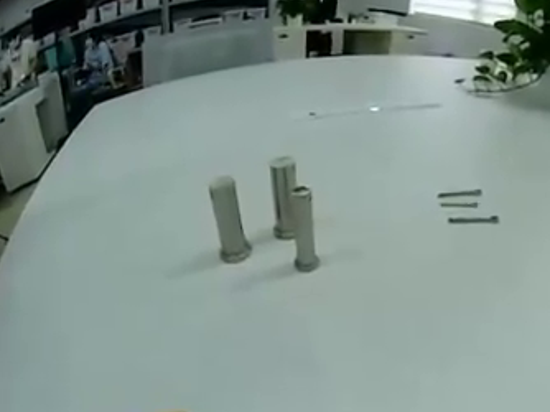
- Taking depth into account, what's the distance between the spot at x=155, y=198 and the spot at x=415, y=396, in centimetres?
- 32.9 cm
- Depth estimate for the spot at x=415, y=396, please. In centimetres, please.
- 15.9 cm
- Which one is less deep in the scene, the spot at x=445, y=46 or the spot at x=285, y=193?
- the spot at x=285, y=193
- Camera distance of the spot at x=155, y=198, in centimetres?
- 38.3 cm
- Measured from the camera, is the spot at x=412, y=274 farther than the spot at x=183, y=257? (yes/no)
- no
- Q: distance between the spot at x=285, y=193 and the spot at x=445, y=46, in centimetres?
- 382.3 cm
